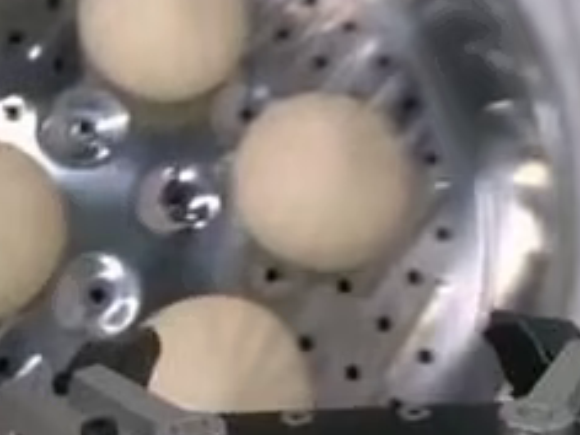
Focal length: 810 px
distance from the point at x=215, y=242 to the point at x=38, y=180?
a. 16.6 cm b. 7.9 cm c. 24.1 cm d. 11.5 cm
b

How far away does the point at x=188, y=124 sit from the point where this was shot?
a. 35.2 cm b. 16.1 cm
a

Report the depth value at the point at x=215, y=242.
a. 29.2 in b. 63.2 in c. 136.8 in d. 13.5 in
d

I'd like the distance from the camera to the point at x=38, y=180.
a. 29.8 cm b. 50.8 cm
a

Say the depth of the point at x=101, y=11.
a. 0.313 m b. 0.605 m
a

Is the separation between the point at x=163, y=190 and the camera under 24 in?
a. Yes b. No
a

